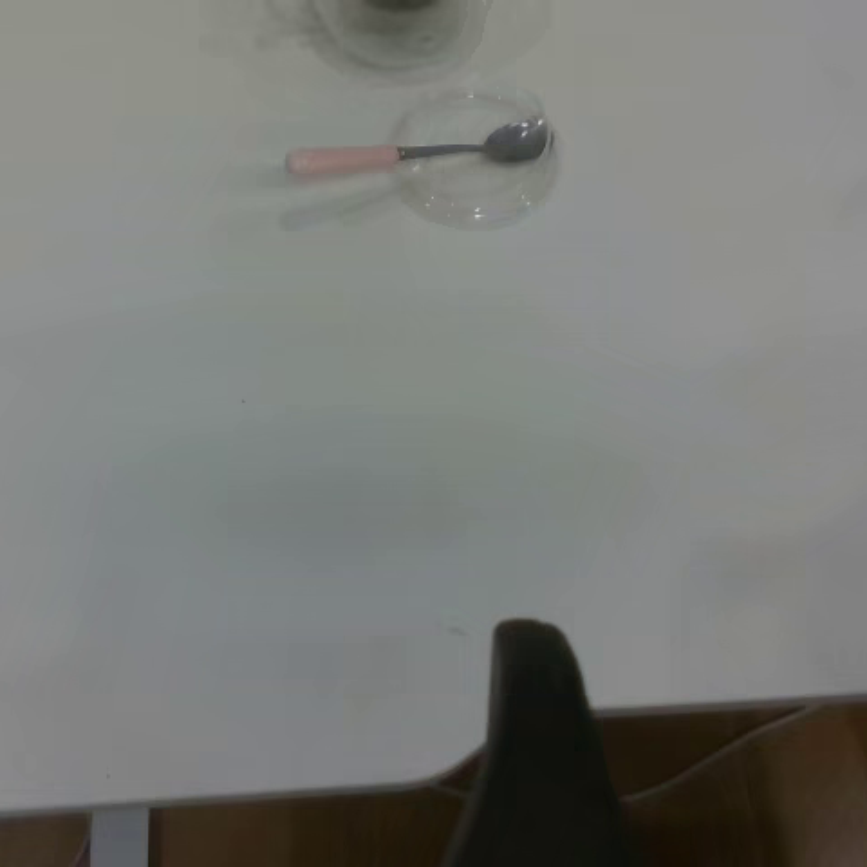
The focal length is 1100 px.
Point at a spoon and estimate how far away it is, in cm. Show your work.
Pixel: (517, 143)
Opposite edges: (289, 172), (552, 136)
Apparent size = √((552 − 289)² + (172 − 136)²) = 265 px
Physical size ≈ 13.6 cm
Distance from the camera = focal length × physical size ÷ apparent size = 1100 × 13.6 ÷ 265 = 56.5 cm
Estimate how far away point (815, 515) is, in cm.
48.3
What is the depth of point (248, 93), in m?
0.592
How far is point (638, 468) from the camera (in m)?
0.494
